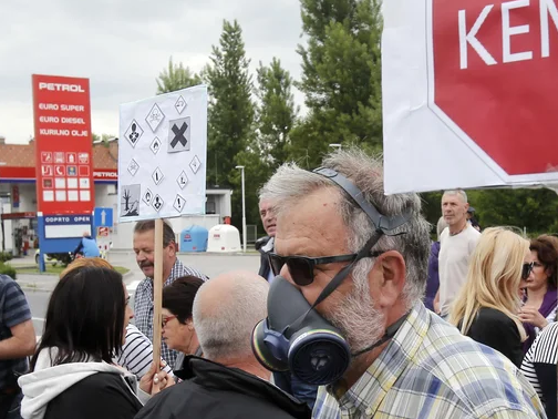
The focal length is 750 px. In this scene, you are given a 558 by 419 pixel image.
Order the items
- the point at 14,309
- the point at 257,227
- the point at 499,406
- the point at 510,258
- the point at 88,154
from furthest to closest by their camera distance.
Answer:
the point at 257,227 > the point at 88,154 > the point at 14,309 > the point at 510,258 > the point at 499,406

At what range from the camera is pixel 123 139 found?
5027 mm

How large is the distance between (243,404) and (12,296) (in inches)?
109

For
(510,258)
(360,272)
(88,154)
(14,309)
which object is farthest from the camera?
(88,154)

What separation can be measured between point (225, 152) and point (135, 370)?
59.9m

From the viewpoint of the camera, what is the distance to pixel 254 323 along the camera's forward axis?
9.27ft

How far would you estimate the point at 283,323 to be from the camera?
170 cm

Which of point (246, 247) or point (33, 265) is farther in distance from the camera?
point (246, 247)

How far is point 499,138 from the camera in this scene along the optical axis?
5.42 ft

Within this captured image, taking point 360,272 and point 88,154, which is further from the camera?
point 88,154

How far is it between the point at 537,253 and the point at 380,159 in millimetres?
2935

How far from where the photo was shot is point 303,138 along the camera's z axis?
49064 mm

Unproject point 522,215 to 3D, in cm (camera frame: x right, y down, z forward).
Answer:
(982, 24, 2967)

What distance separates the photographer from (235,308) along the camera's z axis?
111 inches

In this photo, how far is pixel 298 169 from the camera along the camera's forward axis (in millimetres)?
1815

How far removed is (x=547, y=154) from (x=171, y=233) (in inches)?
161

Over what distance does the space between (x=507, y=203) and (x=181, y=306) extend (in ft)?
89.7

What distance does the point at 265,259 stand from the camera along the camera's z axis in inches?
193

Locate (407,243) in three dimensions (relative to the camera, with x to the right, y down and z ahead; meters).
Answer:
(0.30, 0.08, 1.74)

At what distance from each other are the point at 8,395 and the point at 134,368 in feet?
3.46

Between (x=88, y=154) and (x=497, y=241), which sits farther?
(x=88, y=154)

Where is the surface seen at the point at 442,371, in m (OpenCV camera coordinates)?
(0.33, 0.33, 1.49)

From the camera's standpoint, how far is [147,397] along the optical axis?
402 centimetres
